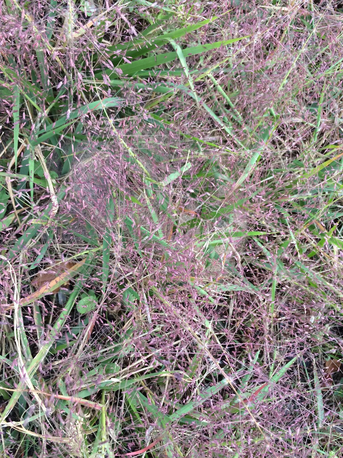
Q: Please compute the straight-line distance between the broad green leaf located at x=168, y=57 and the orange-brown leaf fragment located at x=51, y=275.
A: 6.1 in
B: 11.3 in
A: B: 11.3 in
Q: How far is the point at x=67, y=194 located from the brown dead leaf located at x=52, y=282?
A: 4.0 in
B: 2.4 in
A: A: 4.0 in
Q: dist the point at x=252, y=369 to the point at x=193, y=287?
A: 4.9 in
B: 2.4 in
C: 1.7 in
D: 3.4 in
A: A: 4.9 in
Q: From where this photo was taken, how far away is the broad green leaf located at x=168, y=57?
A: 45.9 in
B: 23.3 in
A: B: 23.3 in
Q: Please report the distance between the lens and the orange-brown leaf fragment located at x=51, y=275.
A: 23.2 in
B: 43.3 in
C: 81.1 in
D: 151.7 in
A: A: 23.2 in
Q: How far back from the lens is the brown dead leaf located at x=52, y=282?
A: 3.8 in
B: 12.5 in
C: 22.8 in
D: 6.9 in
A: C: 22.8 in
Q: In this picture, how far from the camera is the point at x=131, y=298?
A: 22.7 in
B: 104.5 in
C: 48.7 in
D: 10.6 in
A: A: 22.7 in
